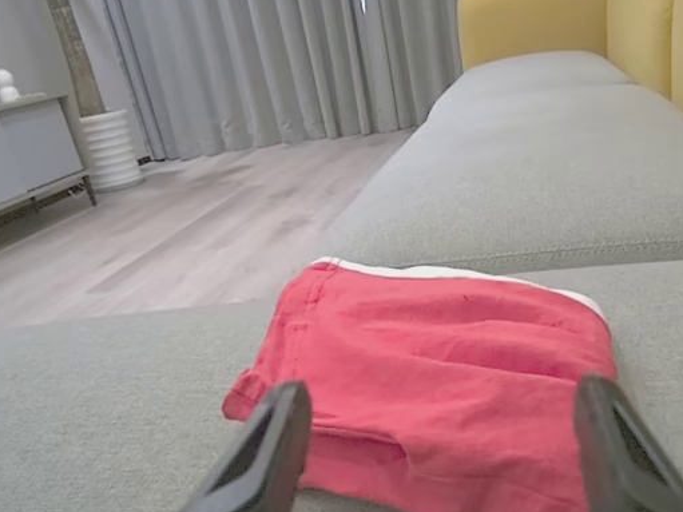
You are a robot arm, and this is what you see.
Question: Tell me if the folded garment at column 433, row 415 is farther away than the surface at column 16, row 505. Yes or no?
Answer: no

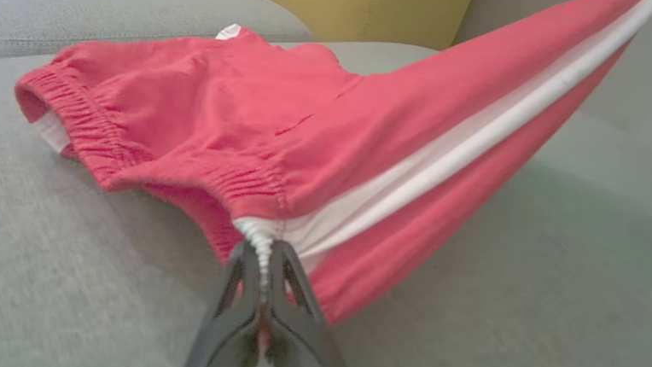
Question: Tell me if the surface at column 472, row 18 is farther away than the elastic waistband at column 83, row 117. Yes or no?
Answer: yes

